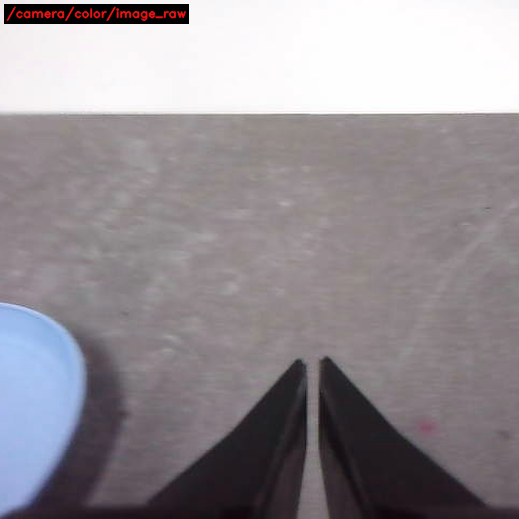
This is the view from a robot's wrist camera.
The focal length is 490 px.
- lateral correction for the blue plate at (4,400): left
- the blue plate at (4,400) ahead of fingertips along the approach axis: 114 millimetres
